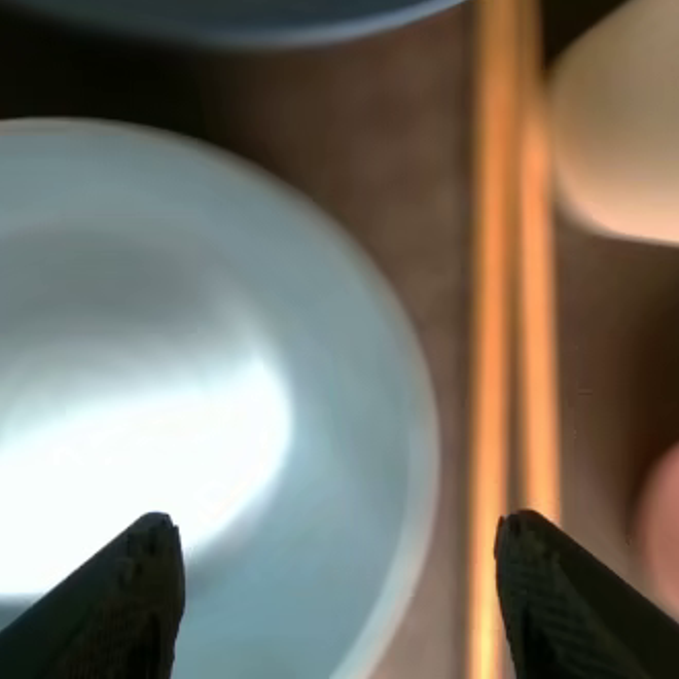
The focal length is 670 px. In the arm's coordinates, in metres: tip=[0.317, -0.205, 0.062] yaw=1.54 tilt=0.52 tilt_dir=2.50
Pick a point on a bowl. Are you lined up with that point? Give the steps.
Bowl: pixel (33, 332)
Going straight down, the gripper lands at: (241, 442)
Offset right in the image ≈ -0.046 m
Offset up in the image ≈ 0.027 m
Image right, in the arm's axes = (cos(yaw), sin(yaw)) = (cos(1.54), sin(1.54)) = (0.031, 1.000)
Image up, in the arm's axes = (-sin(yaw), cos(yaw)) = (-1.000, 0.031)
Move = offset right × image right + offset up × image up = -0.046 × (0.031, 1.000) + 0.027 × (-1.000, 0.031) = (-0.028, -0.045) m
Target = tip + move = (0.317, -0.205) + (-0.028, -0.045) = (0.289, -0.250) m
Distance to move = √((-0.028)² + (-0.045)²) = 0.053 m
Lined up (within 0.02 m)? 0.053 ≥ 0.02, so no
